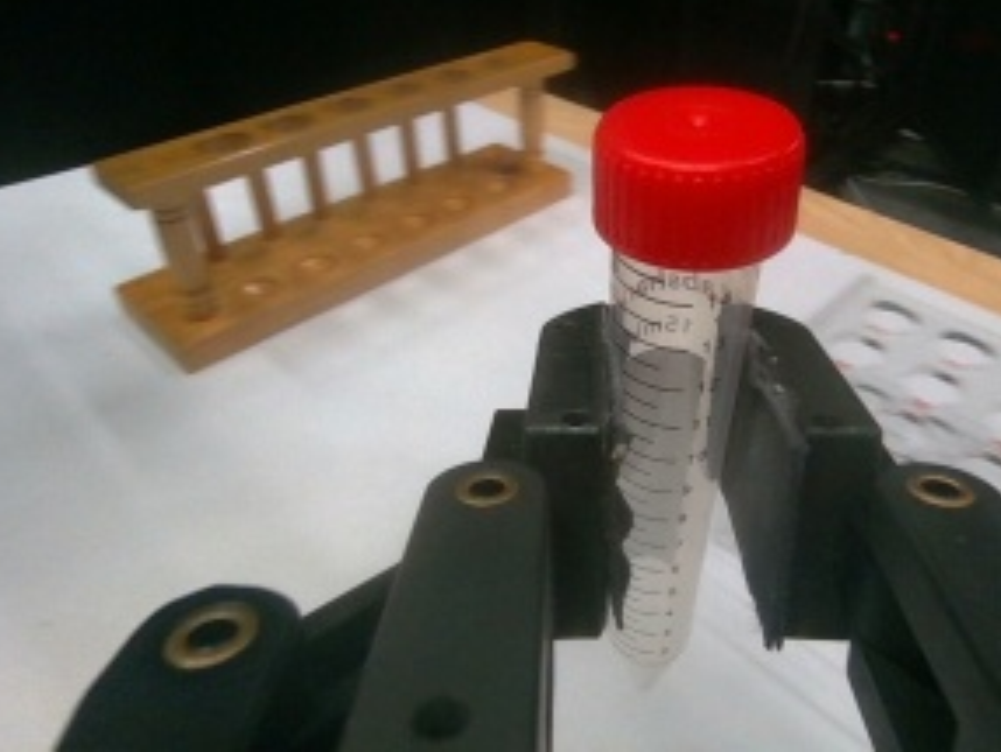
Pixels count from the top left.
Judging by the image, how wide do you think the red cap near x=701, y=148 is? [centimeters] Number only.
1.6
